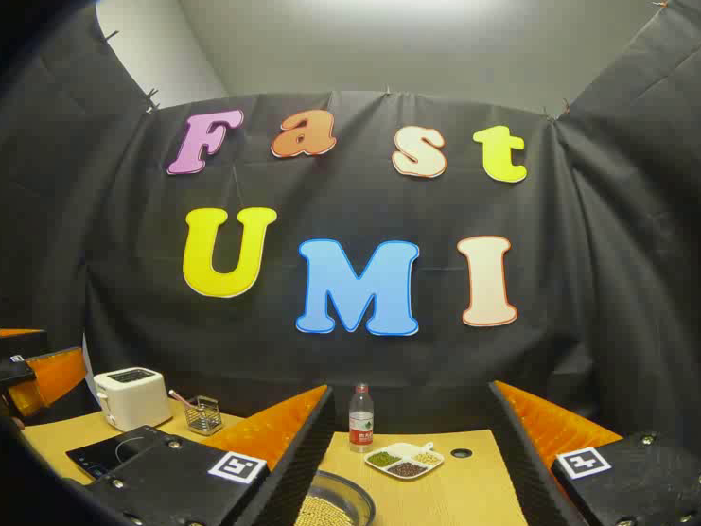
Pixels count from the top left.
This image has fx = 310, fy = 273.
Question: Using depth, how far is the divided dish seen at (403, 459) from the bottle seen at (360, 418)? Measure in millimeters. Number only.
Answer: 155

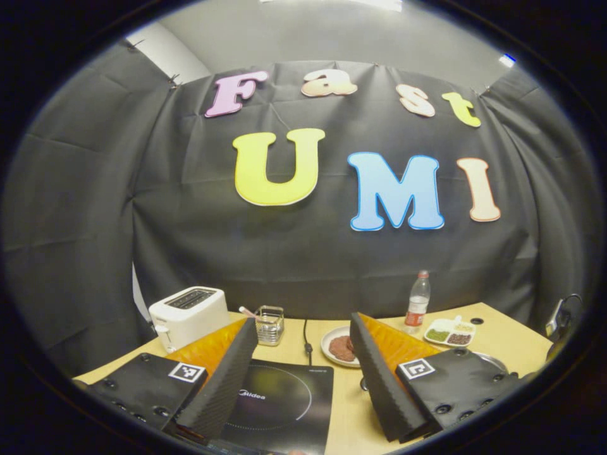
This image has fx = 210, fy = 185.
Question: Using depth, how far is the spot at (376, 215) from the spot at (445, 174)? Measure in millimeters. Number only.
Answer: 376

